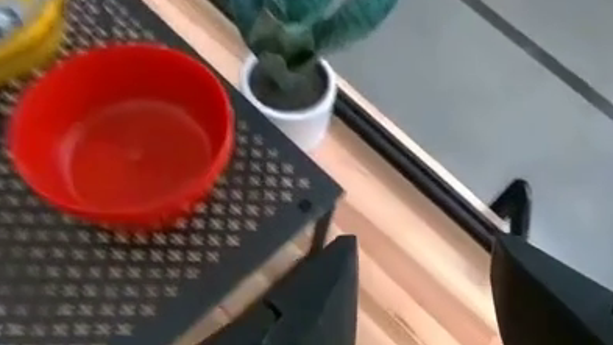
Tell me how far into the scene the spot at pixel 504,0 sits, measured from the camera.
2045 mm
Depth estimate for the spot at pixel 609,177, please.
1665 mm
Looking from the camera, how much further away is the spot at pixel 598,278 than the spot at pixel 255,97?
988 mm
